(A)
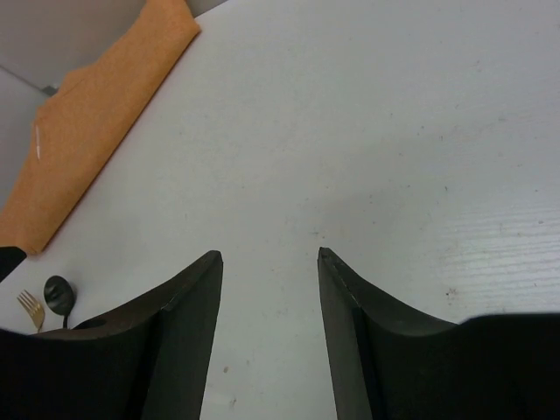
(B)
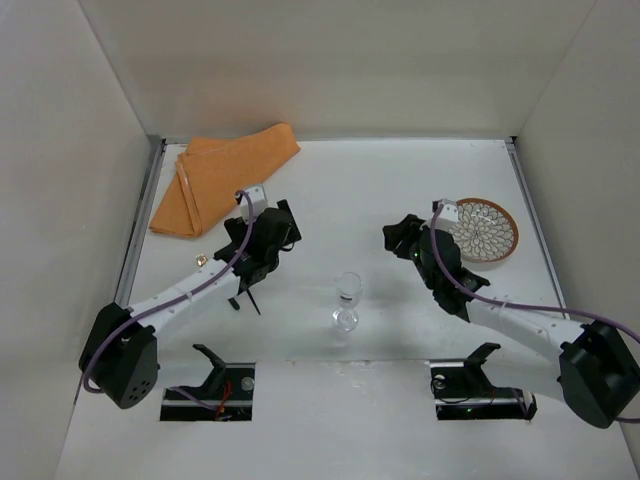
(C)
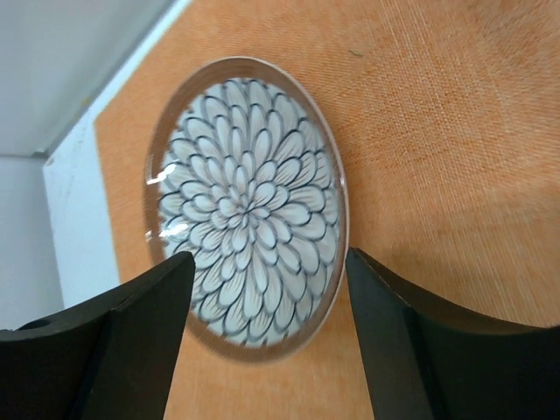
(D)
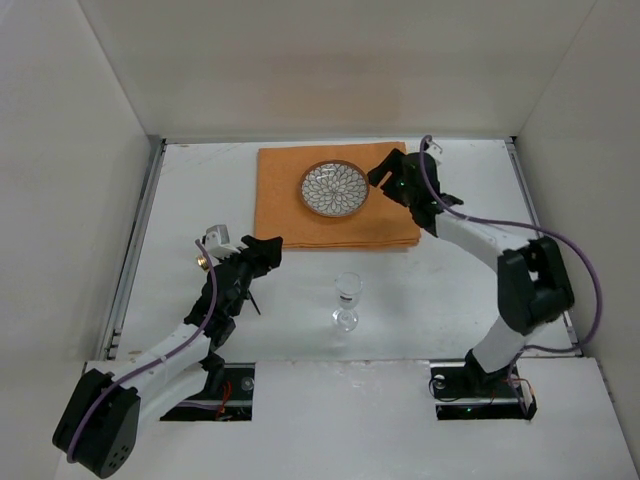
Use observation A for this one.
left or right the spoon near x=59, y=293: left
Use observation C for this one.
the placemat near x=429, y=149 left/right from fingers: 81 millimetres to the right
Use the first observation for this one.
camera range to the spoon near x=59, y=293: 441 millimetres
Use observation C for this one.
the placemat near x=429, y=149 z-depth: 176 millimetres
